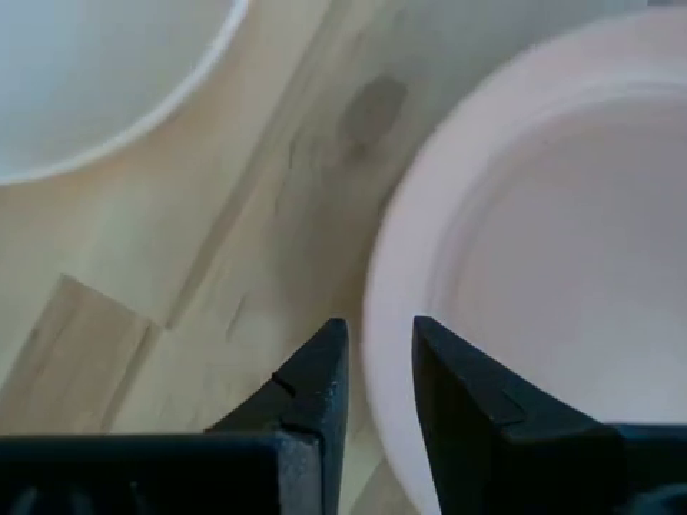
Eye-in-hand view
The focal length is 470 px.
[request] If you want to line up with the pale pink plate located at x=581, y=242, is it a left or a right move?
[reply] Right.
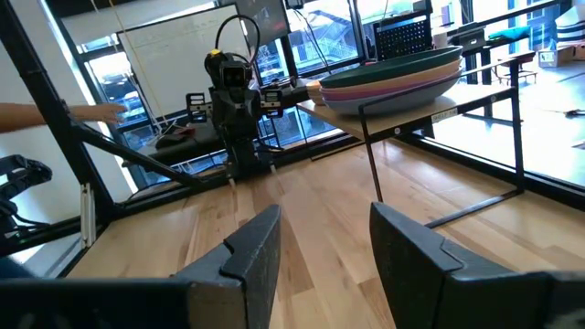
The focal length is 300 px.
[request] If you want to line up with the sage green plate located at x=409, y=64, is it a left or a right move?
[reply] Right.
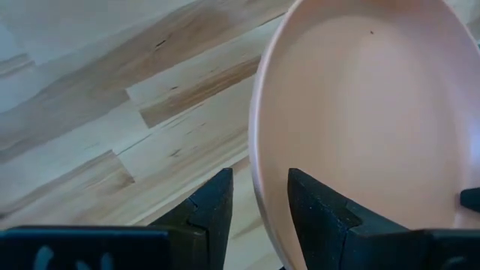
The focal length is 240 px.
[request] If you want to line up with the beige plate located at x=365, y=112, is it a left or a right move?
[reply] Right.
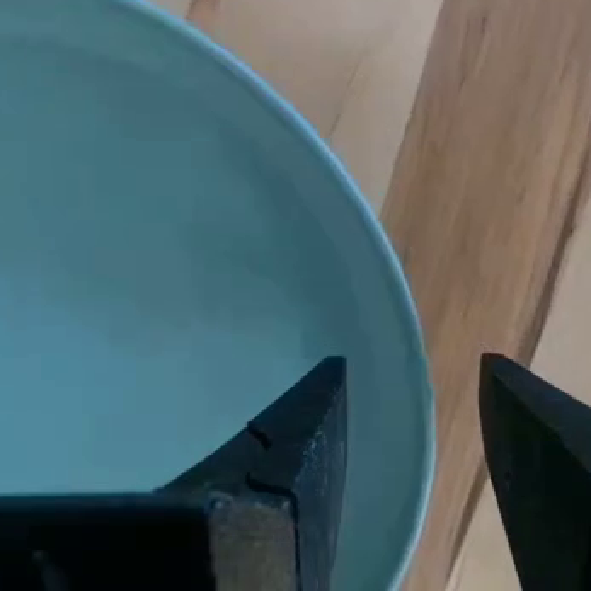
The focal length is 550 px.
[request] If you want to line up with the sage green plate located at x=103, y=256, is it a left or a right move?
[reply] Left.
